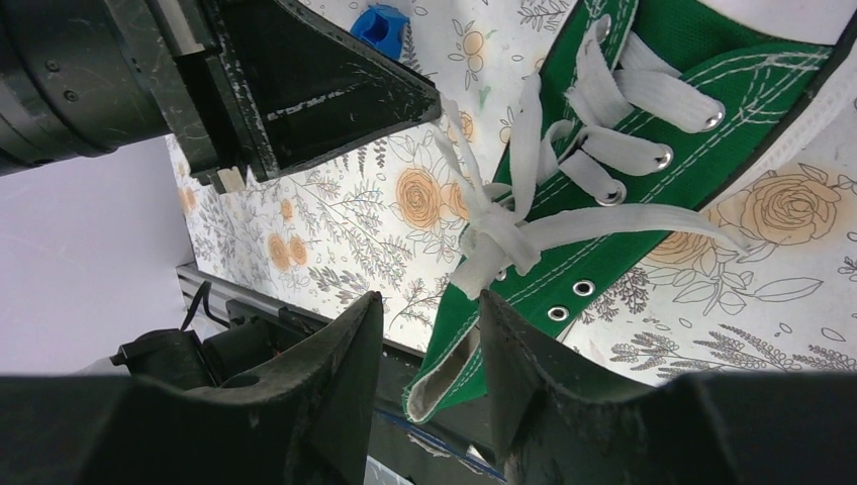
### If I wanted my jaws lined up with the sneaker near (682, 93), how far would I slide sideways?
For the sneaker near (682, 93): 7.0 cm to the right.

### Suppose you drive the end effector forward by 1 cm. Would you still come up short of the sneaker near (682, 93)? Yes or no?
Yes.

